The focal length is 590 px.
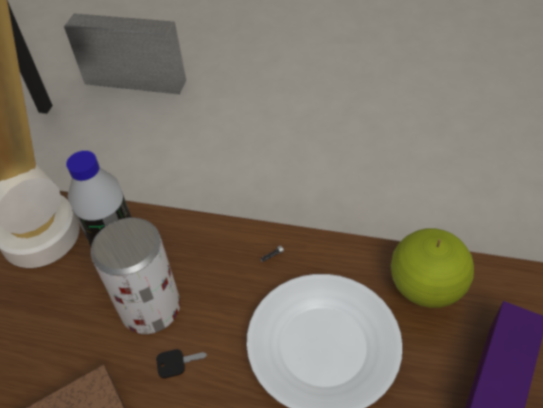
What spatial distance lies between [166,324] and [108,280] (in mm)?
101

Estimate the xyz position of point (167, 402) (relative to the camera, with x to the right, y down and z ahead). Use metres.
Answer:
(-0.101, 0.194, 0.576)

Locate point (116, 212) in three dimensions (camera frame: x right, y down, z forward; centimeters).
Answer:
(-16.4, 0.9, 62.1)

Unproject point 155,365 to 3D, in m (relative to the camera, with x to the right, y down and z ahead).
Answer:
(-0.118, 0.165, 0.601)

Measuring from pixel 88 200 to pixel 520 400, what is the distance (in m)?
0.441

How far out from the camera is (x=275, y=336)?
608 millimetres

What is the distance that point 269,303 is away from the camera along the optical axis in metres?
0.624

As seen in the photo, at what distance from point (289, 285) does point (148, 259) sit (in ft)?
0.549

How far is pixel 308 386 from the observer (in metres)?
0.575

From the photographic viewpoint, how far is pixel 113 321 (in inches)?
25.03

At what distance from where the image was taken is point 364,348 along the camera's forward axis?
1.966 feet

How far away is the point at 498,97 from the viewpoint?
74.44 inches

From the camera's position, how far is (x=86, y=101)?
1976 mm

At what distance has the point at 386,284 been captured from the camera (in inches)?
25.59

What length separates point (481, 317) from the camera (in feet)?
2.034

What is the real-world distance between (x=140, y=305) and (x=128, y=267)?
6.0 centimetres
